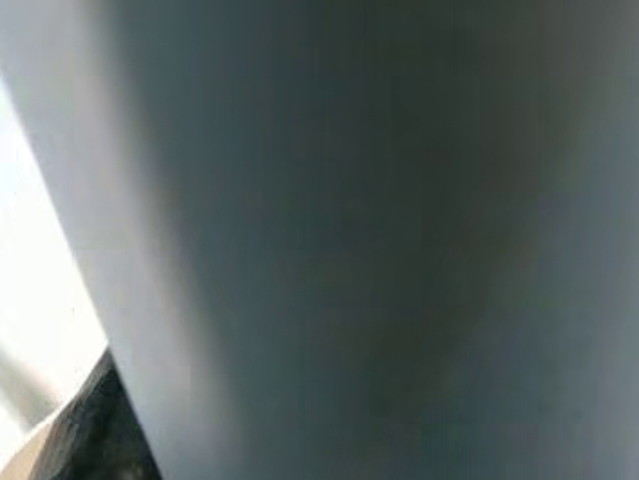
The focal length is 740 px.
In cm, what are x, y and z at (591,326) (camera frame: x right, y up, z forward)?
(2.1, -0.7, 5.8)

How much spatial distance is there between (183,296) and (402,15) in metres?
0.03

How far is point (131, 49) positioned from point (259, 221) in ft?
0.05

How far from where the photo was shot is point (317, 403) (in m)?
0.06

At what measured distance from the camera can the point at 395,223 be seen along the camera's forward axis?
0.161ft

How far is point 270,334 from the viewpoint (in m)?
0.06

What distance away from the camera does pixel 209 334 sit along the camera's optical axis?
2.23 inches

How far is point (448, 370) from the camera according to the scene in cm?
5.5

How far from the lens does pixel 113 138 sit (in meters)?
0.05

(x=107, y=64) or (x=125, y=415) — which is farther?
(x=125, y=415)

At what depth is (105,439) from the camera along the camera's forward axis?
6.6cm

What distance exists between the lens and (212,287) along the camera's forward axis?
2.12 inches

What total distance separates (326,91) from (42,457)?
0.04m

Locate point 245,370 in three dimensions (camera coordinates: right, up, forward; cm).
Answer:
(-0.6, -1.0, 5.7)

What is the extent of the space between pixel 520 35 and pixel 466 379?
0.084ft

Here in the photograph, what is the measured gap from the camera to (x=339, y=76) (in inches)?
1.73

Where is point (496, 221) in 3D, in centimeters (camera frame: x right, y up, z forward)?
(1.2, 0.1, 5.0)
